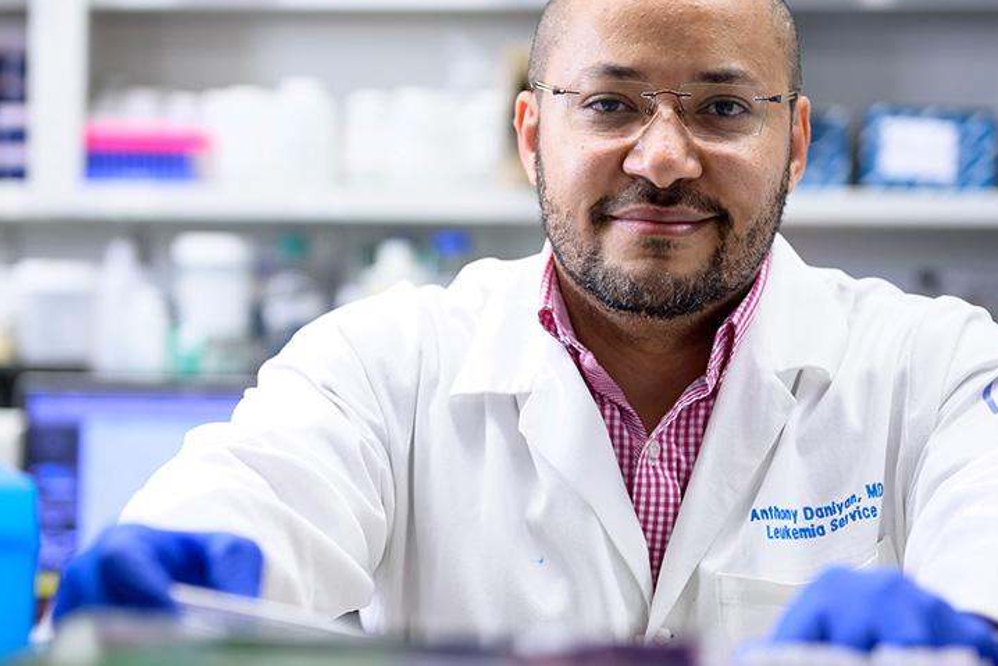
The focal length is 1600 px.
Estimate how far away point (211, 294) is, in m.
3.39
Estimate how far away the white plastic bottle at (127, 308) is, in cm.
342.6
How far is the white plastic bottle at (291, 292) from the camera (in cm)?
342.8
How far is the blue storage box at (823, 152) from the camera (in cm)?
326.2
